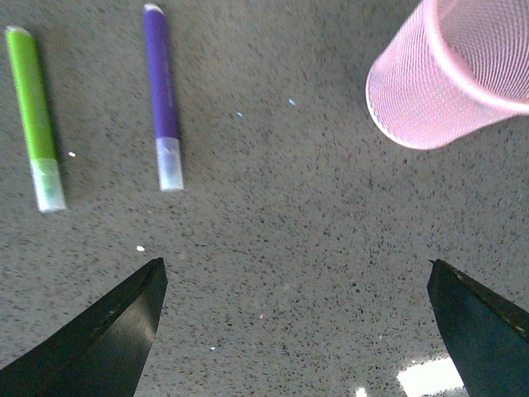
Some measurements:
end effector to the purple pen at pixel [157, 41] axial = 17.1 centimetres
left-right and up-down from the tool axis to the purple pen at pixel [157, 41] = left 8.1 centimetres and up 5.3 centimetres
